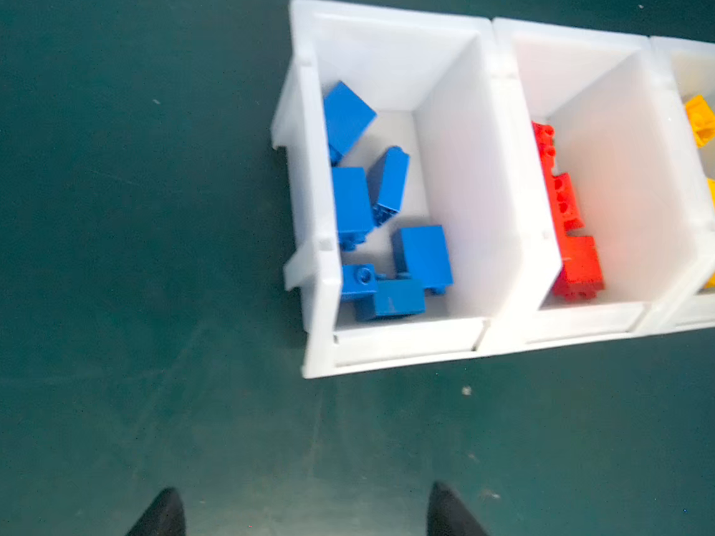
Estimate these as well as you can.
> What distance separates the blue brick at (417, 244) from the camera? Use cm.
27.0 centimeters
> How far across, left or right, is the blue brick at (417, 244) from the jaws? Use cm.
right by 7.6 centimeters
